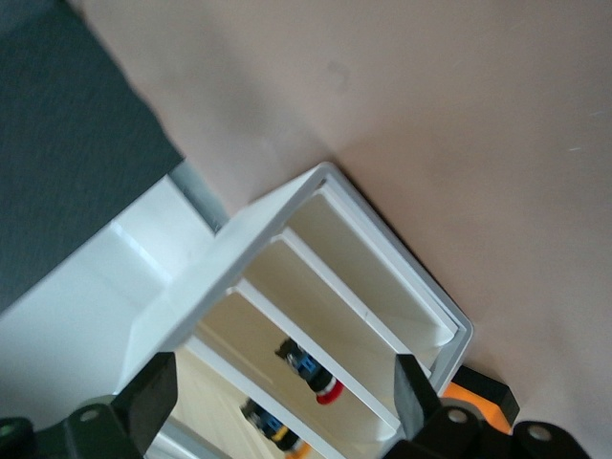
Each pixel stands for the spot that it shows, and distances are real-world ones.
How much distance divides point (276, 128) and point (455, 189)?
0.214 meters

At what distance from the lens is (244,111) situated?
44.4 cm

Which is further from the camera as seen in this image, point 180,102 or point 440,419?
point 180,102

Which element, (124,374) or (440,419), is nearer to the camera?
(440,419)

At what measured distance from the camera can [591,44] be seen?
0.572 ft

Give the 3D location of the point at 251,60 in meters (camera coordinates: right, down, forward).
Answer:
(-0.057, -0.169, 0.361)

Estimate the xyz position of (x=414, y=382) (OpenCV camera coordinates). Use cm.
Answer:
(3.6, 5.1, 12.6)

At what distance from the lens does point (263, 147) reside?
0.479 metres

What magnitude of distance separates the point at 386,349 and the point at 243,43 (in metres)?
0.366

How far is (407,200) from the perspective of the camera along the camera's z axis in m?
0.360

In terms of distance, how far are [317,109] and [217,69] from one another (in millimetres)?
146

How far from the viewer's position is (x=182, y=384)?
39.7cm

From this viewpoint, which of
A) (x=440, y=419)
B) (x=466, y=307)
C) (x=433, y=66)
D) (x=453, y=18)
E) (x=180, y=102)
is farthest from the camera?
(x=180, y=102)

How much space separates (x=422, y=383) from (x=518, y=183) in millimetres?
192

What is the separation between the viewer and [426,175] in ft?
1.036

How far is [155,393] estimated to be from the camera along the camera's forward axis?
0.129m

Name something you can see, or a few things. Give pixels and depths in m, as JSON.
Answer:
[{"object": "cabinet", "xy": [206, 287], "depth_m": 0.352}]

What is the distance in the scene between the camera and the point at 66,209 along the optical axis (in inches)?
95.63
